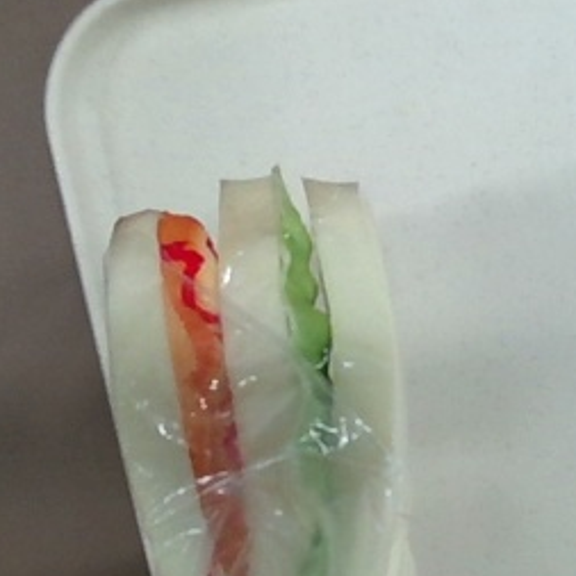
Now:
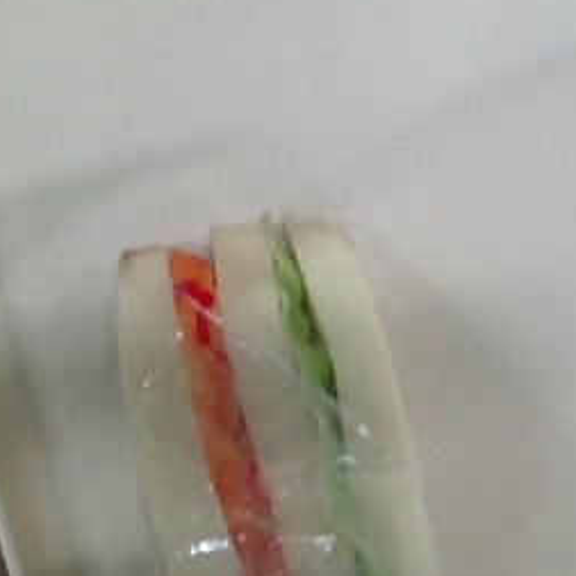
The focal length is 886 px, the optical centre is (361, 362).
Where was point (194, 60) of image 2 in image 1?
[299, 111]
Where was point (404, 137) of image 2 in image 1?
[459, 171]
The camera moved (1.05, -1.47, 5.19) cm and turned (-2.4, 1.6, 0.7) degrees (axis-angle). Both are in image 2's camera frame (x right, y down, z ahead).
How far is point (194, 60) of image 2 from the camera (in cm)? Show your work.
Same point in image 1: (299, 111)
Lens distortion: small
Corrected for the turn = (299, 111) rotated by (2.4, -1.6, -0.7) degrees = (270, 71)
Parallax in x = 270 − 194 = 76 px
Pixels from centre = 270 − 361 = -91 px
Depth = (focal length × move right − pixels from centre × move ahead) ÷ parallax = (886 × 1.05 − (-91) × 5.19) ÷ 76 = (930.3 − (-472.29)) ÷ 76 = 1402.59 ÷ 76 = 18.5 cm
